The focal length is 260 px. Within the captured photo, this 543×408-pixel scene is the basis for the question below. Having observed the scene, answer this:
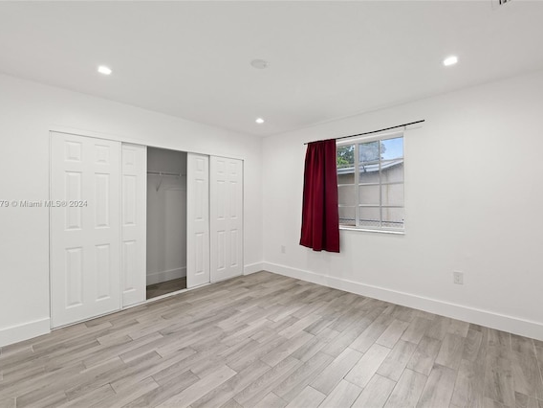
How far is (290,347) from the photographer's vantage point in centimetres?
239

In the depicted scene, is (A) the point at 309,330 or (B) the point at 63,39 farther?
(A) the point at 309,330

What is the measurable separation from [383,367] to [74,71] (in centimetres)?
373

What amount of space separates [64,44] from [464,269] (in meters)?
4.28

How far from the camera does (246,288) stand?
3.95 meters

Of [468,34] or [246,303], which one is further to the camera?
[246,303]

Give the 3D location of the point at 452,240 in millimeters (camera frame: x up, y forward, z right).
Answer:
(-414, 2960, 2035)

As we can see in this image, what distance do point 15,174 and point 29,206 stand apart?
32 centimetres

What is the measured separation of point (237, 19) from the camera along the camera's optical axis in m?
1.78

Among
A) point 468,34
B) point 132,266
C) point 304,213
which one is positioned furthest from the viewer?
point 304,213

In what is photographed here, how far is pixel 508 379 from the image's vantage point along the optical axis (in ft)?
6.40

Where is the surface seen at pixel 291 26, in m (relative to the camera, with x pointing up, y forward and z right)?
(1.24, 1.85, 0.14)

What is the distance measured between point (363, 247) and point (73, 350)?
3.42 meters

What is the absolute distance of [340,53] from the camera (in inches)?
85.7

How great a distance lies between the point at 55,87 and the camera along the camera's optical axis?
274 centimetres

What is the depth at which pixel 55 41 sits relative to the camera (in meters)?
2.00

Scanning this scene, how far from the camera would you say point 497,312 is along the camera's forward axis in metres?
2.70

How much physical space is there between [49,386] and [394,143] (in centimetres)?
419

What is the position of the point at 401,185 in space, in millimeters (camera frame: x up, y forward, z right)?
(242, 3424, 1697)

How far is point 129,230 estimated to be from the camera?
3305 mm

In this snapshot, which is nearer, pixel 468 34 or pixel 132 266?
pixel 468 34

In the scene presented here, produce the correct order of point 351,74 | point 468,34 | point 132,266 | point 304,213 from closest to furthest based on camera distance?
point 468,34
point 351,74
point 132,266
point 304,213

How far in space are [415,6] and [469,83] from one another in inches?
62.8
